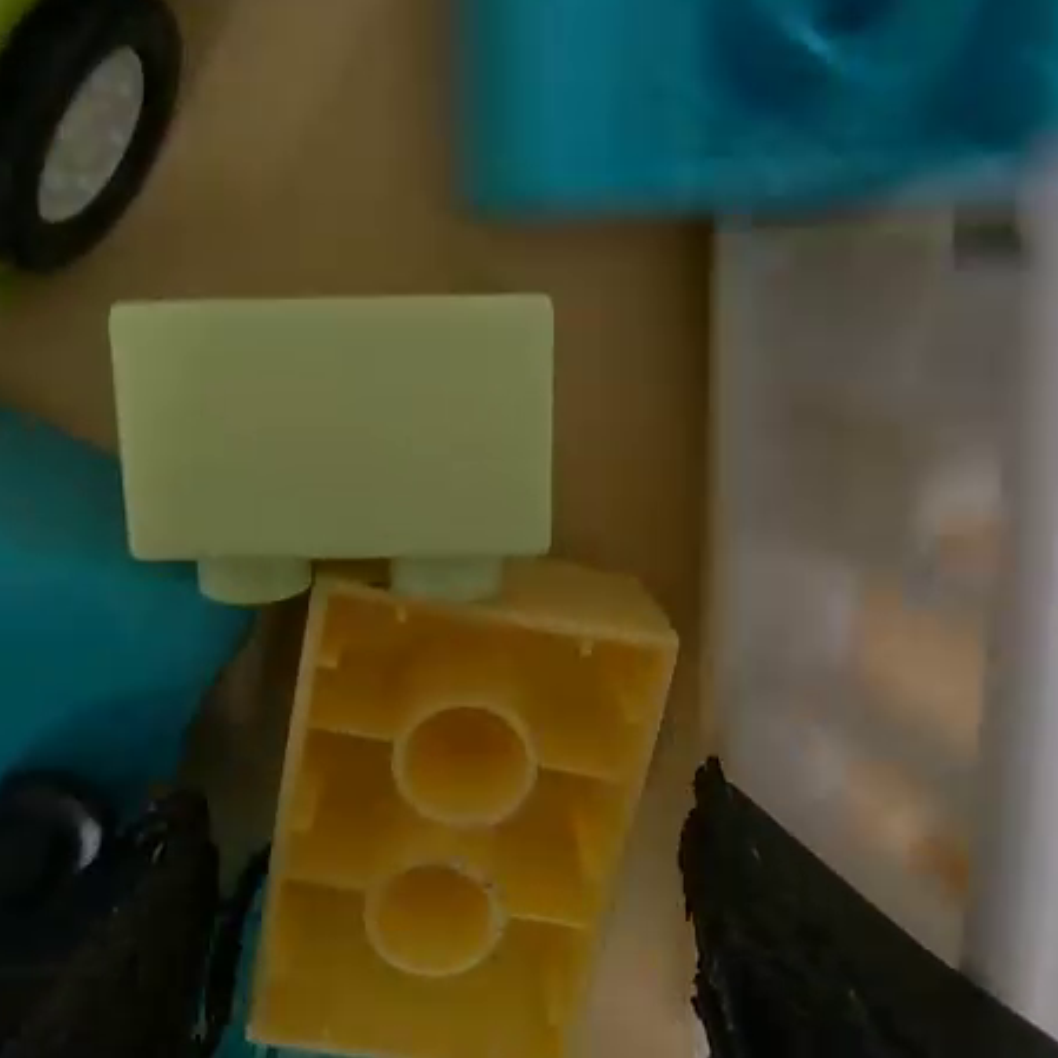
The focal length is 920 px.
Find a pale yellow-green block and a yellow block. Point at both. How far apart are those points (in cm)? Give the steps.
Pale yellow-green block: pixel (333, 430), depth ≈ 6.8 cm
Yellow block: pixel (448, 816), depth ≈ 8.2 cm
Difference across the image ≈ 3.4 cm
Depth difference = 8.2 − 6.8 = 1.4 cm
Distance = √(difference across the image² + depth difference²) = √(3.4² + 1.4²) = 3.7 cm
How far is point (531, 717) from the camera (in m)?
0.083
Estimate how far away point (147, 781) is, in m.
0.095
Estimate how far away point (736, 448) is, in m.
0.097
